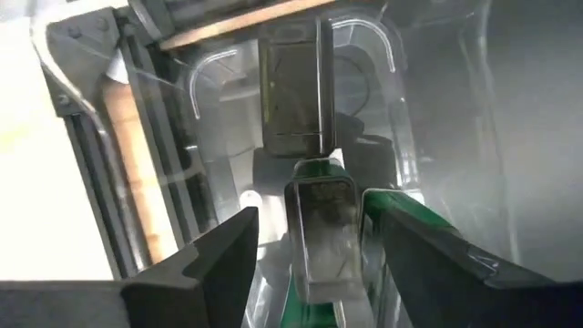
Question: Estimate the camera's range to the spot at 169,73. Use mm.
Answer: 208 mm

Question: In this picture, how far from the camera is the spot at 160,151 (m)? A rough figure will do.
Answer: 0.20 m

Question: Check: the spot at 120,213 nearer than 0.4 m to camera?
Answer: yes

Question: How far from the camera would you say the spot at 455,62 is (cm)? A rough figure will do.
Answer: 20 cm

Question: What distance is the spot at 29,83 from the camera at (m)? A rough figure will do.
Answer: 0.22 m

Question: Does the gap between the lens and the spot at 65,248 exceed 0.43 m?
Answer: no

